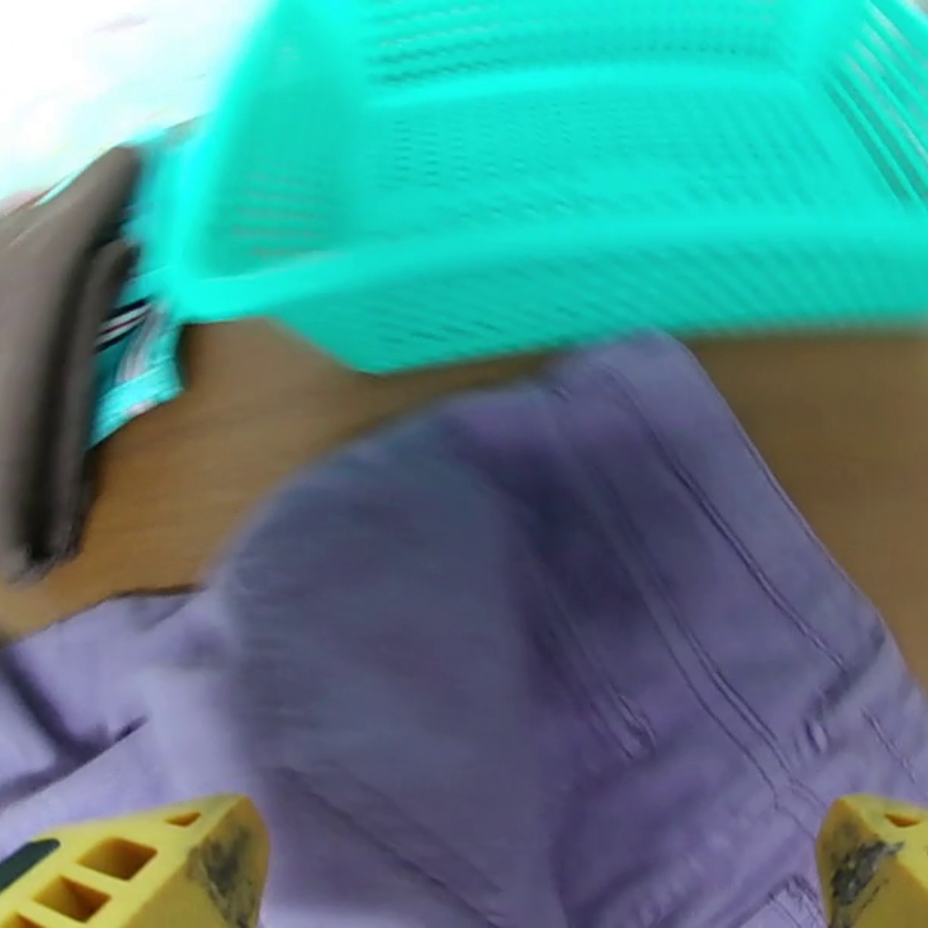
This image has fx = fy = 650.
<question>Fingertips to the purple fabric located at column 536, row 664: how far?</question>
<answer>12.5 centimeters</answer>
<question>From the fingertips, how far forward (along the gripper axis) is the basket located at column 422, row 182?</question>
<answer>27.4 centimeters</answer>
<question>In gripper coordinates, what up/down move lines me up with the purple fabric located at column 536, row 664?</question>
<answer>down 6.1 centimeters</answer>
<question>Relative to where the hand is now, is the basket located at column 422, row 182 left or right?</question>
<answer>left</answer>
